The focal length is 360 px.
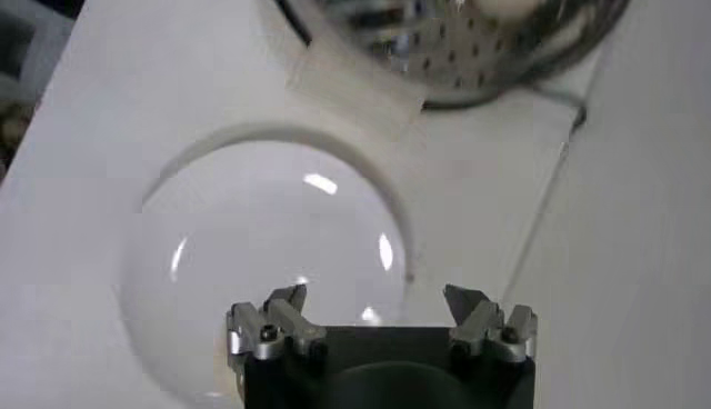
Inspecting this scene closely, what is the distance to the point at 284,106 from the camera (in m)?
0.39

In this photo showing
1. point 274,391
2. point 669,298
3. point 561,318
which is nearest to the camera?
point 274,391

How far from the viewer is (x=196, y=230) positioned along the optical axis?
376 millimetres

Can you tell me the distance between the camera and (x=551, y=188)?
46.0cm

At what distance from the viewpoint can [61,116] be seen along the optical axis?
346 mm

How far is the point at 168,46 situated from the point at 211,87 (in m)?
0.06

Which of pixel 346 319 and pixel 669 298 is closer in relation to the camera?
pixel 669 298

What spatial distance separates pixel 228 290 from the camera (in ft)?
1.27

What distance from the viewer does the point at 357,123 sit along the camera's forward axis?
40.7 cm

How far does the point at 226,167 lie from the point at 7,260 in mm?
220

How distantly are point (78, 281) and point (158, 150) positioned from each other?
0.15 metres

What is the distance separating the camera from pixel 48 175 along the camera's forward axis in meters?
0.35

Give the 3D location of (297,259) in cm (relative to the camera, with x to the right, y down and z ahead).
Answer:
(-6.9, 5.9, 40.0)

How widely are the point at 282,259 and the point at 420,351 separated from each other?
27.2cm

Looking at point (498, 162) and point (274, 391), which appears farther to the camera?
point (498, 162)

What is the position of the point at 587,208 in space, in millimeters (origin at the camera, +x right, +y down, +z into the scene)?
(252, 3, 400)

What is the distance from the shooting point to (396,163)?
1.378 feet
